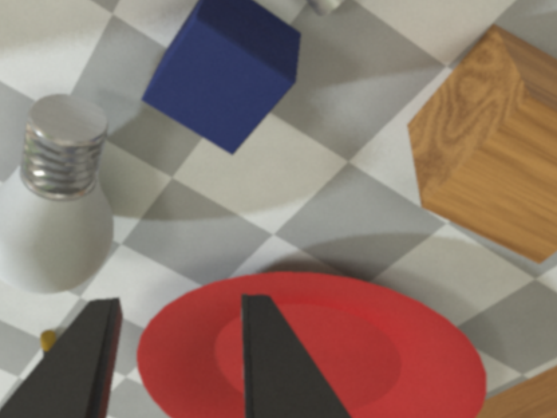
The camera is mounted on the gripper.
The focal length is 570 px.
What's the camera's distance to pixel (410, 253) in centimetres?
24.0
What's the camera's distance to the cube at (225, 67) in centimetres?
15.3
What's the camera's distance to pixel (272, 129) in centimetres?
20.4
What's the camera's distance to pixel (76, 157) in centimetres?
17.8
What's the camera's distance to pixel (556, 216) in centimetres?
16.5
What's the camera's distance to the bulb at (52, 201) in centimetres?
18.5
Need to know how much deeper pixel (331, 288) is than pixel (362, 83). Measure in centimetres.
4.8
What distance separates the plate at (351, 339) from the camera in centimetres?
27.6
